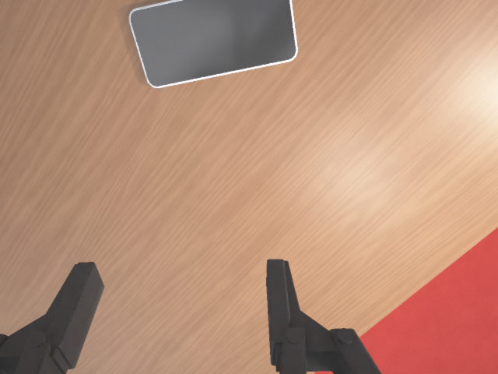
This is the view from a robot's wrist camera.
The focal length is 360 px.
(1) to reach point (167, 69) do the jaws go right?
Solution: no
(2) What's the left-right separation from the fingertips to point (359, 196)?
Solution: right: 16.0 centimeters
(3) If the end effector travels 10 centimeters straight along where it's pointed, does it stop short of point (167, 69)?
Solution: yes
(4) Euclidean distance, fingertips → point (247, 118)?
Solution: ~27.9 centimeters
